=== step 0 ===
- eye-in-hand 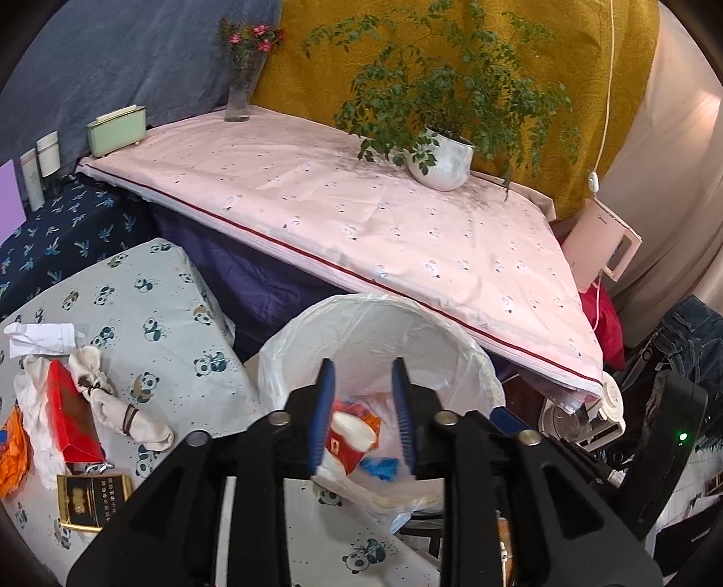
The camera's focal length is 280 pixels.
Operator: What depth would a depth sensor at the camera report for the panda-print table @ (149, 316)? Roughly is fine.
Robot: About 25 centimeters
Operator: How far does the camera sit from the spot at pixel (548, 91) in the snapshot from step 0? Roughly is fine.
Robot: About 39 centimeters
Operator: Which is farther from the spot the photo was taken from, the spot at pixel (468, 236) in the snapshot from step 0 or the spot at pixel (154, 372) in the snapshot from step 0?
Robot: The spot at pixel (468, 236) in the snapshot from step 0
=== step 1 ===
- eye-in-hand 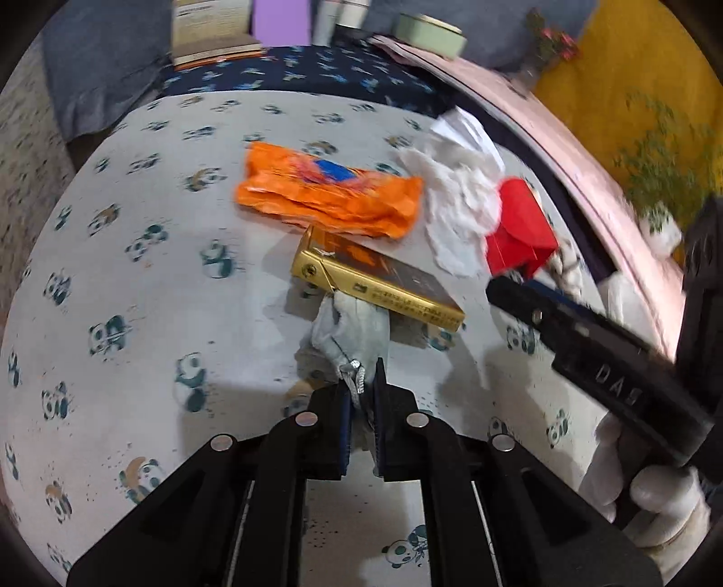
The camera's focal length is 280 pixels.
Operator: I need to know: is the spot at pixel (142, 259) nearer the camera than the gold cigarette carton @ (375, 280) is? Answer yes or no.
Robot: No
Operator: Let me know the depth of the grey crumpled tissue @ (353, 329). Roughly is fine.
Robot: About 12 centimeters
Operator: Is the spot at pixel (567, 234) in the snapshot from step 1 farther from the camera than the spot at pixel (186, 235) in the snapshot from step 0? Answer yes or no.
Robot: No
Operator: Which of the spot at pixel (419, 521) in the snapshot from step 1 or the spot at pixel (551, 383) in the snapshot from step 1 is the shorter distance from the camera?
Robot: The spot at pixel (419, 521) in the snapshot from step 1
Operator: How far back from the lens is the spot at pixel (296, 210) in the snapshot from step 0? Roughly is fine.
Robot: About 39 centimeters
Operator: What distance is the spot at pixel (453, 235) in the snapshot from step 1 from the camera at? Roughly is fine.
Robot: About 22 centimeters
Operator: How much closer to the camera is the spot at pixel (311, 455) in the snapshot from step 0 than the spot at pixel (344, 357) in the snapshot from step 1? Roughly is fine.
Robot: 4 centimeters
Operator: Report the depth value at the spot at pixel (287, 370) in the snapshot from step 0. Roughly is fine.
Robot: About 26 centimeters
